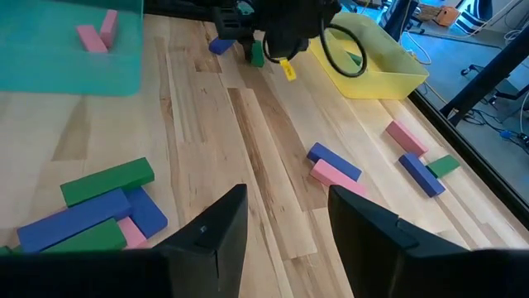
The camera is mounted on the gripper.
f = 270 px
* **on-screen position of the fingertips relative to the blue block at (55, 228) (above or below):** above
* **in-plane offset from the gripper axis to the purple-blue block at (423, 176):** 22 cm to the right, 13 cm down
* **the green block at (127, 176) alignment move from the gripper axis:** 15 cm to the left, 6 cm down
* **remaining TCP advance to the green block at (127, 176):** 13 cm
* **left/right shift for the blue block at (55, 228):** 18 cm to the left
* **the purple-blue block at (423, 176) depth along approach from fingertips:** 27 cm
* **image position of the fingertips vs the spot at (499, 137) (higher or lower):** lower
